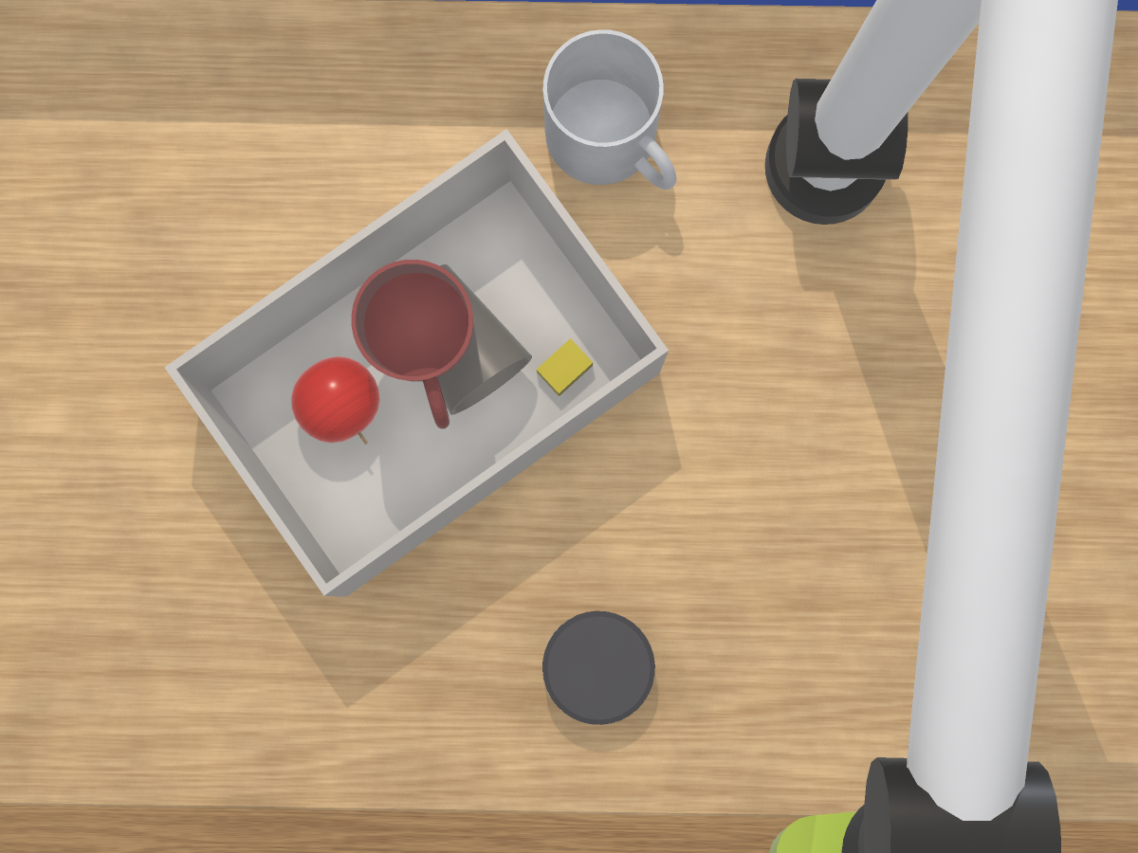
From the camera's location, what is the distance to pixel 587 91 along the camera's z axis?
1341 mm

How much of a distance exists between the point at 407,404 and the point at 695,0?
2.330 ft

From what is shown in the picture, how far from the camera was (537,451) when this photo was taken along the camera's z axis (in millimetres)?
1246

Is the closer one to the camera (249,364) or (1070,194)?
(1070,194)

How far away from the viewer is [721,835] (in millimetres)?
2209

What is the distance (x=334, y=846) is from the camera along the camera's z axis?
220.7 centimetres

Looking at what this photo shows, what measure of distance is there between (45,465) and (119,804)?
0.27m

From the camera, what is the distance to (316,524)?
1.30 metres

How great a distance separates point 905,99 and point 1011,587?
0.41 m

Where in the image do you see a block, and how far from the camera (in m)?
(564, 367), 1.300 m

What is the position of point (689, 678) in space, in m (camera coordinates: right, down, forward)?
(0.093, 0.194, 1.296)

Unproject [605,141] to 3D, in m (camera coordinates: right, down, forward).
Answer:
(0.029, -0.227, 1.337)

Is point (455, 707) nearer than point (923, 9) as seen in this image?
No

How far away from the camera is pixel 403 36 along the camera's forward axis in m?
1.35

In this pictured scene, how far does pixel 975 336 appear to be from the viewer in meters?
0.72

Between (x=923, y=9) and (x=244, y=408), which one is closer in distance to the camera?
(x=923, y=9)

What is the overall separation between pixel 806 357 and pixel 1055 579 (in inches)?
10.15

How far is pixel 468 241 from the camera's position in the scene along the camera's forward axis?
52.34 inches
